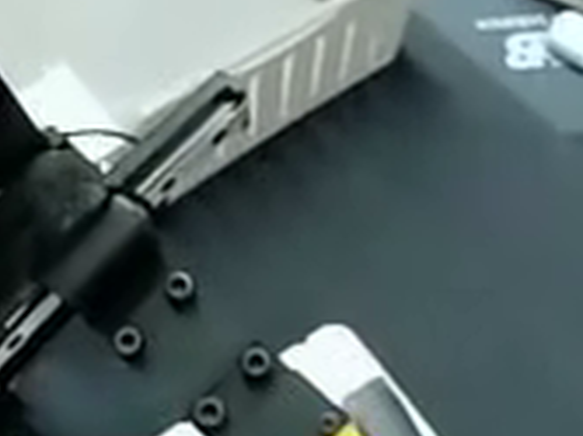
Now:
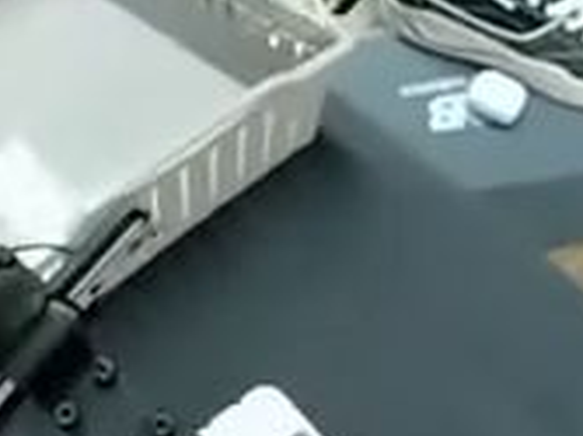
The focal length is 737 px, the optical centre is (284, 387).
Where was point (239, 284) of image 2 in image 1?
[308, 210]
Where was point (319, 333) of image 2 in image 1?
[398, 271]
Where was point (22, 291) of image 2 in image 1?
[78, 180]
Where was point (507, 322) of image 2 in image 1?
out of view
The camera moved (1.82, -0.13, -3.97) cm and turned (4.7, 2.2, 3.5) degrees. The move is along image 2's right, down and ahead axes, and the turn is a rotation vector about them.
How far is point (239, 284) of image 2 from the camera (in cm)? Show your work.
Same point in image 1: (308, 210)
Lens distortion: small
Corrected for the turn = (308, 210) rotated by (-4.7, -2.2, -3.5) degrees = (271, 273)
Parallax in x = 271 - 239 = 32 px
Pixels from centre = 271 - 284 = -13 px
Depth = (focal length · move right - pixels from centre · move ahead) / parallax = (737 · 1.82 - (-13) · (-3.97)) / 32 = (1341.34 - 51.61) / 32 = 1289.73 / 32 = 40.3 cm
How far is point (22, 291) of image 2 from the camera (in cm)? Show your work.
Same point in image 1: (78, 180)
Lens distortion: too large to triangulate
Depth by eye ≈ 17.0 cm
